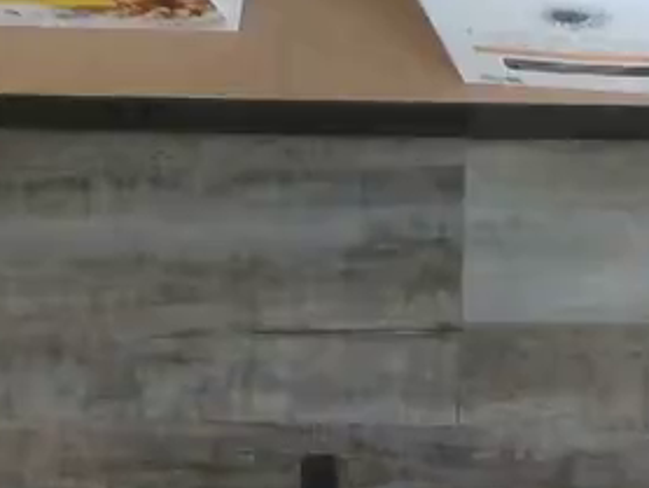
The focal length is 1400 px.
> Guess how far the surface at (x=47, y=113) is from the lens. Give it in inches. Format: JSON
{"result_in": 29.7}
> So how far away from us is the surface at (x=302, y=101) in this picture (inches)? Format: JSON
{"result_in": 26.9}
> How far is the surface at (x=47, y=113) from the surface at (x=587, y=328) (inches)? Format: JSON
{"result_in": 11.8}
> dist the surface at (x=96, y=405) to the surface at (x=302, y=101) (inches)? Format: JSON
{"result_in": 7.9}
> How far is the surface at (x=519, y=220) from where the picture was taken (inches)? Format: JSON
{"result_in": 28.3}
